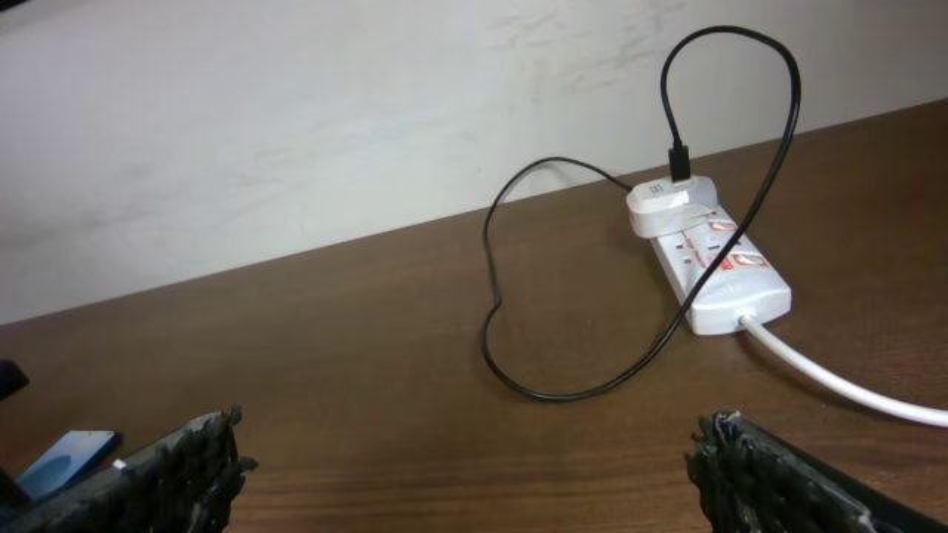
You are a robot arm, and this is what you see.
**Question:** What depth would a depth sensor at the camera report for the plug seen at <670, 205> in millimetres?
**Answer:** 386mm

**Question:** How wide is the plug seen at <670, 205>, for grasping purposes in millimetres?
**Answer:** 46mm

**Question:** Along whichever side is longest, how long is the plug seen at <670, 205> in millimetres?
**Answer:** 68mm

